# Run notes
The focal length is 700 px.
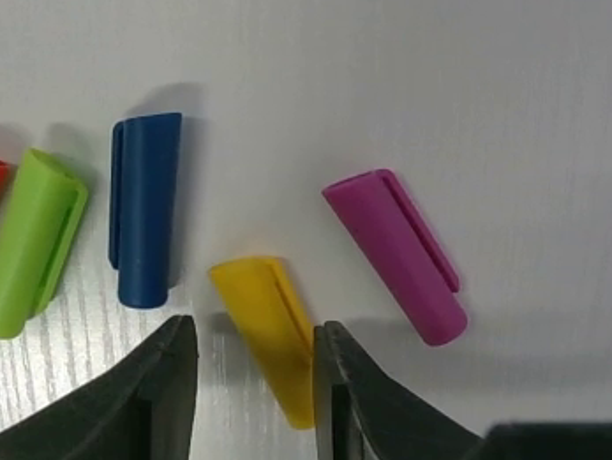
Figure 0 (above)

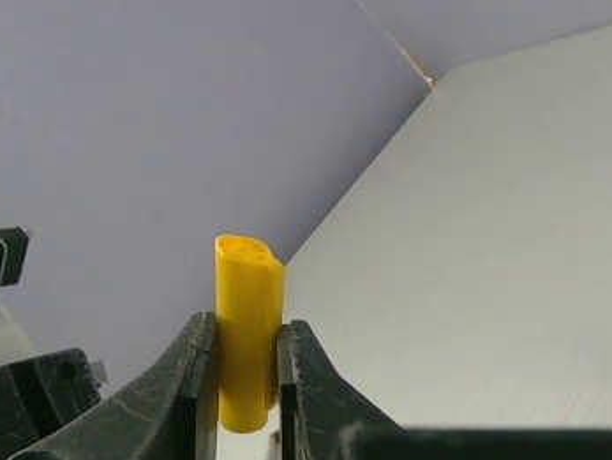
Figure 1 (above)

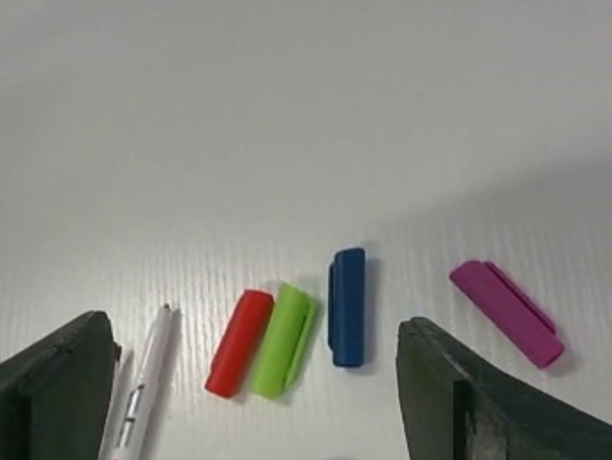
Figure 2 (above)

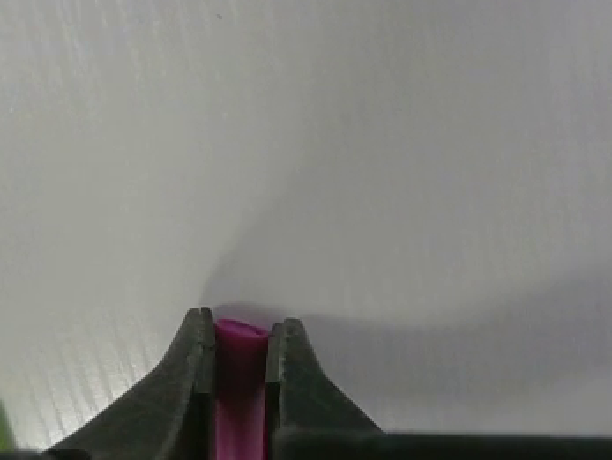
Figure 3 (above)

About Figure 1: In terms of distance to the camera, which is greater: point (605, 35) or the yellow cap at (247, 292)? Point (605, 35)
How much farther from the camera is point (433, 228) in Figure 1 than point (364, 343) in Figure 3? 49.5 centimetres
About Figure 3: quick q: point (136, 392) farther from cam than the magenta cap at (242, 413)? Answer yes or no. No
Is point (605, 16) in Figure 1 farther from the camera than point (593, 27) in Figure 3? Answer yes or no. Yes
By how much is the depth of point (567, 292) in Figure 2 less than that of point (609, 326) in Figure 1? 18.5 centimetres
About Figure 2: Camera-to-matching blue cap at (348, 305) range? 24.5 centimetres
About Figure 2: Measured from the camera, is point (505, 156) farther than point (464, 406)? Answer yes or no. Yes
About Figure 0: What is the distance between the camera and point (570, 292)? 15.5 centimetres
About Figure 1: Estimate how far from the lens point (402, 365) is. 52.6 centimetres
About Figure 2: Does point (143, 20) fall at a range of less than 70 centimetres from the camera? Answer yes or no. Yes
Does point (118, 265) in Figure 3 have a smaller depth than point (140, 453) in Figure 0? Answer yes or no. No
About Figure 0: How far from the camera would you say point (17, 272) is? 14.5 centimetres
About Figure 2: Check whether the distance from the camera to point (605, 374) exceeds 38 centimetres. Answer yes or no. No
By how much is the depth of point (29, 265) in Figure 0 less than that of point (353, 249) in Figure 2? 10.5 centimetres
